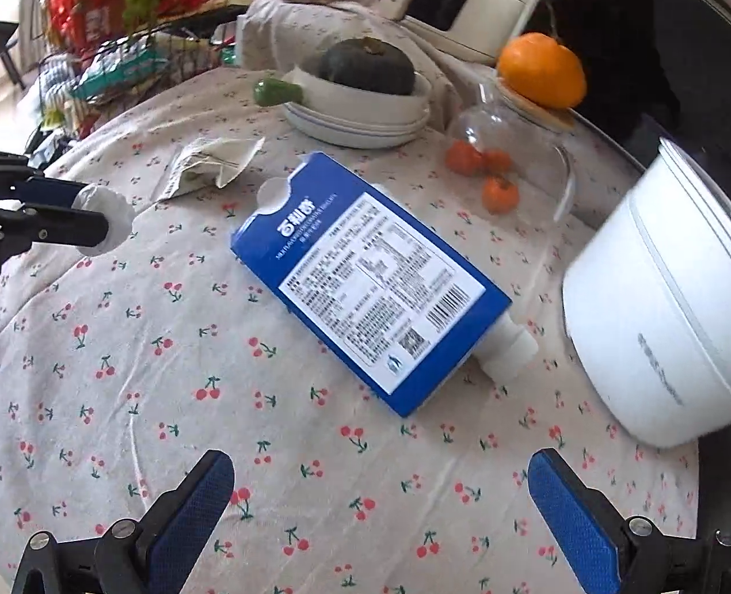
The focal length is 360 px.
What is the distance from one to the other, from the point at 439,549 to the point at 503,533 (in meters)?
0.045

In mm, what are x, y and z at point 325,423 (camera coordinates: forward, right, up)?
(190, -23, -71)

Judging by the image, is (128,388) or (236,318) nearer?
(128,388)

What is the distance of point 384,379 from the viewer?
190 mm

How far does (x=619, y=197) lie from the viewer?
0.352 meters

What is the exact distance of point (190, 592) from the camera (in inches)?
4.54

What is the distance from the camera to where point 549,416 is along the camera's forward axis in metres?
0.223

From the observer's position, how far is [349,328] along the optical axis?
7.79 inches

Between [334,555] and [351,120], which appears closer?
[334,555]

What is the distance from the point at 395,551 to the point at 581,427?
0.172 metres

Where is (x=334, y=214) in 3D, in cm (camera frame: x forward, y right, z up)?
(21.2, -1.9, 5.0)

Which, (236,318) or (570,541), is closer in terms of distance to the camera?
(570,541)

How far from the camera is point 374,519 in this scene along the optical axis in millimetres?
162

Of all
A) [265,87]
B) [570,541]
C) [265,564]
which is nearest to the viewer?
[570,541]

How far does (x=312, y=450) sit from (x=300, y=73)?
338 mm

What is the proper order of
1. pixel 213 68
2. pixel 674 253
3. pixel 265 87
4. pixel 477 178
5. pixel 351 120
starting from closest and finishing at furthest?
1. pixel 674 253
2. pixel 265 87
3. pixel 351 120
4. pixel 477 178
5. pixel 213 68

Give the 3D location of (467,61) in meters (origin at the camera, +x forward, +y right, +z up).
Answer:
(0.438, 0.145, 0.366)

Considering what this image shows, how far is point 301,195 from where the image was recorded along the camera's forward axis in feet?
0.722

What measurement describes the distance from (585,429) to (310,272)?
0.232 meters

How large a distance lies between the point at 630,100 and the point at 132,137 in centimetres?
52.5

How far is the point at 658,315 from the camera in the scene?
174 mm

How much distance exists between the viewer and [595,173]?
355 mm

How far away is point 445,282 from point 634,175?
351 mm
